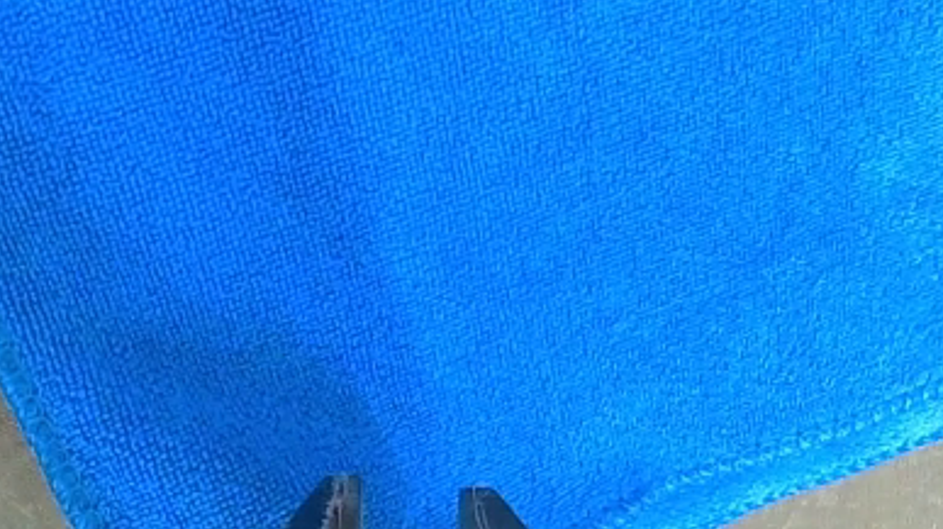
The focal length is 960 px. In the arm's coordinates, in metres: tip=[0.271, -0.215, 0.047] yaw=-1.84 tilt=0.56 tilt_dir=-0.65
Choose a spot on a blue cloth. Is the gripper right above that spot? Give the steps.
Blue cloth: at (639, 164)
Spot straight below the gripper: (381, 447)
Gap right in the picture ≈ 0.046 m
Gap up in the picture ≈ 0.047 m
Picture right, in the arm's axes = (cos(yaw), sin(yaw)) = (cos(-1.84), sin(-1.84)) = (-0.266, -0.964)
Picture up, in the arm's axes = (-sin(yaw), cos(yaw)) = (0.964, -0.266)
Move = gap right × picture right + gap up × picture up = 0.046 × (-0.266, -0.964) + 0.047 × (0.964, -0.266) = (0.033, -0.057) m
Goal = tip + move = (0.271, -0.215) + (0.033, -0.057) = (0.304, -0.272) m
Length of the move = √(0.033² + (-0.057)²) = 0.066 m
Lined up (within 0.02 m)? 0.066 ≥ 0.02, so no
